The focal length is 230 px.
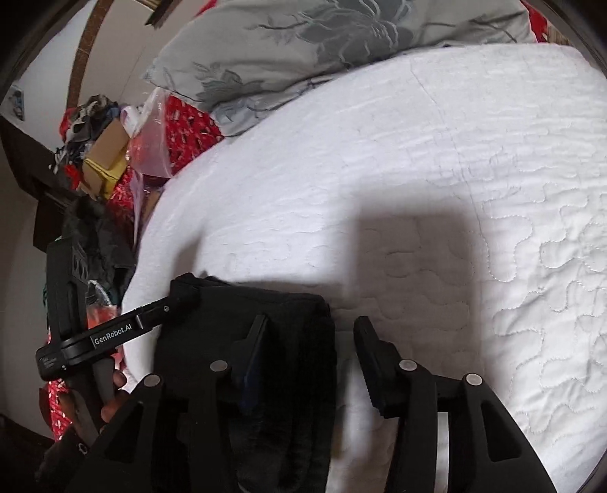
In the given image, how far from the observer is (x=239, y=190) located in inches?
10.60

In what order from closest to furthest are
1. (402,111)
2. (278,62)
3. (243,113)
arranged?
(402,111), (278,62), (243,113)

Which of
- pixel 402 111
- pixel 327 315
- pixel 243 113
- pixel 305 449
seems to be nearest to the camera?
pixel 305 449

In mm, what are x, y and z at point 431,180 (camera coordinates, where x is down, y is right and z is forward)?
(-52, 80, 132)

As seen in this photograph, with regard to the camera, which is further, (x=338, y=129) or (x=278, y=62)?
(x=278, y=62)

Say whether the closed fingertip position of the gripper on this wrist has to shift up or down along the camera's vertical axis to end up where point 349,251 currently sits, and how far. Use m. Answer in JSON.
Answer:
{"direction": "up", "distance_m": 0.042}

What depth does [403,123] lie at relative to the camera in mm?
161

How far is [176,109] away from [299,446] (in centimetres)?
72.1

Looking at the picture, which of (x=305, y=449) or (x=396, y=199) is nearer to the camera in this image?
(x=305, y=449)

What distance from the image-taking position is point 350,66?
270 millimetres

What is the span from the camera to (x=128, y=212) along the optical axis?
2.502ft

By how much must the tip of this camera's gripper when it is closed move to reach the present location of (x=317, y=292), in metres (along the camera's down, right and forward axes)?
(-0.014, 0.005, 0.025)

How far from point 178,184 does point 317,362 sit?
63.8 cm

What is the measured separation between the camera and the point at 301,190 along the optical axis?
0.652ft

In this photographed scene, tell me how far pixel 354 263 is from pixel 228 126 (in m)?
0.420

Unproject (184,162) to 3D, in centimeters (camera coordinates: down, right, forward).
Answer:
(-32.1, -41.2, 64.7)

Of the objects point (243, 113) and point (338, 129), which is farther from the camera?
point (243, 113)

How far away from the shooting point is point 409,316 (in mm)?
115

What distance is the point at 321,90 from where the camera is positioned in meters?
0.276

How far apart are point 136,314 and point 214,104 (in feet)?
1.419

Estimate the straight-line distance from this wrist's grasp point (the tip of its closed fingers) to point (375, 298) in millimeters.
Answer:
40

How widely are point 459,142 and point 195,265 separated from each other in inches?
11.82

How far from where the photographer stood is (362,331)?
3.92 inches

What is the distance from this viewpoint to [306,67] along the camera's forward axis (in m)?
0.277

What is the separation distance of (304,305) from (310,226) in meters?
0.074

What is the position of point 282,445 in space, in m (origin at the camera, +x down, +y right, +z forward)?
(0.094, -0.013, 0.090)

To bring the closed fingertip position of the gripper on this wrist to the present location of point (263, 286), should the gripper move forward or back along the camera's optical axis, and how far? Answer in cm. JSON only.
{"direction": "forward", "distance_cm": 5.6}
